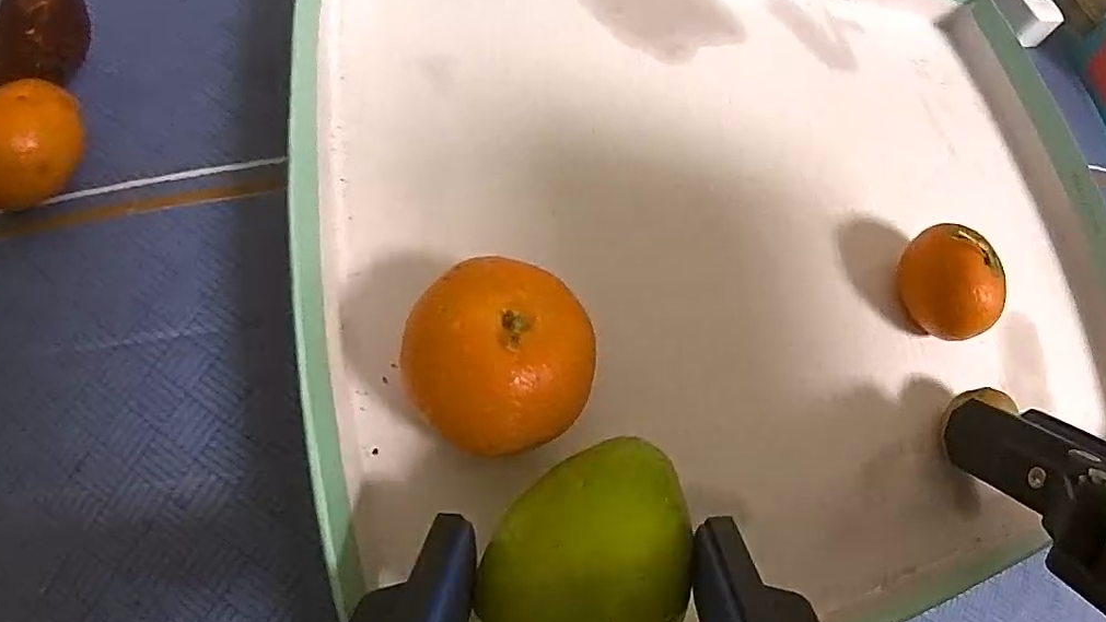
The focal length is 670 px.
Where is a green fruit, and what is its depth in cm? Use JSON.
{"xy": [585, 570], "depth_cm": 10.5}
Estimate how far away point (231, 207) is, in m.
0.153
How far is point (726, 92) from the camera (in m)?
0.208
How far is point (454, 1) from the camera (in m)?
0.189
